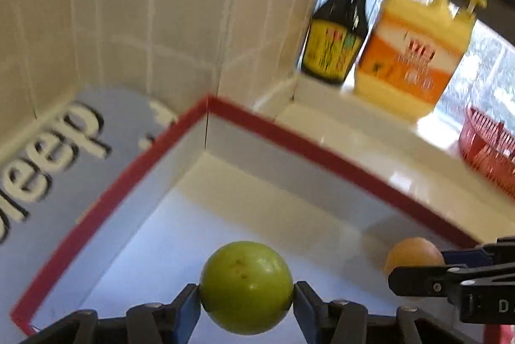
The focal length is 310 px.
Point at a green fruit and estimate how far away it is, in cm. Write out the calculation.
Pixel: (246, 280)
Edges: (199, 288), (292, 288)
Size in pixels = 292 - 199 = 93 px
True size ~ 4.1 cm
Depth = focal length * true size / size in pixels = 310 * 4.1 / 93 = 13.7 cm
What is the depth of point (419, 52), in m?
0.361
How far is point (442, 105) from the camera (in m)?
0.479
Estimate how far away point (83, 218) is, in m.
0.170
